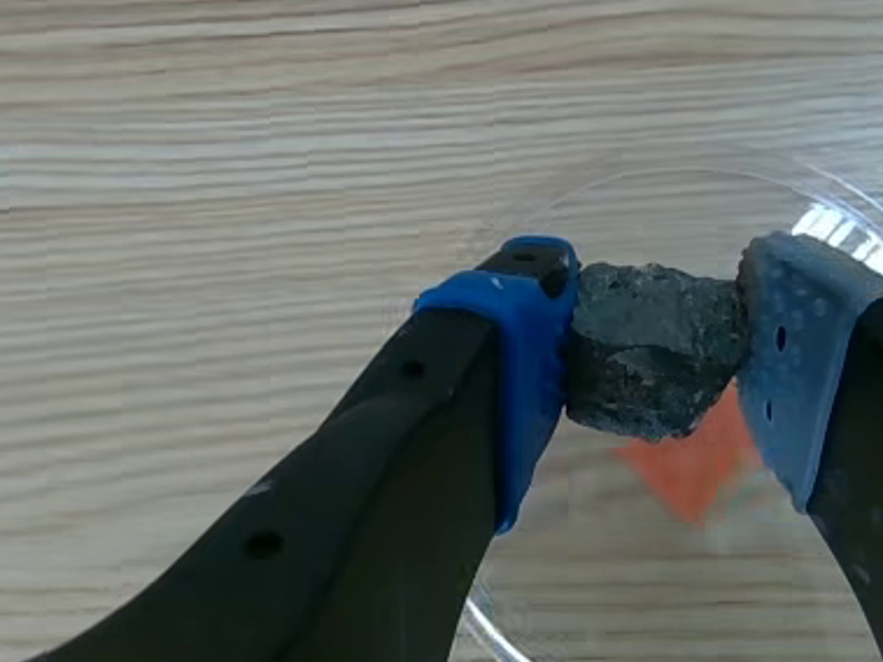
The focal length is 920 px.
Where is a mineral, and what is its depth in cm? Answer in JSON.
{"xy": [644, 339], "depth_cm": 13.6}
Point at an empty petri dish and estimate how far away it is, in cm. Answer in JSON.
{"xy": [627, 623], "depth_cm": 14.4}
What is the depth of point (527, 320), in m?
0.12
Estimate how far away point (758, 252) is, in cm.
13.8
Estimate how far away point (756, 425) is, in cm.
14.5
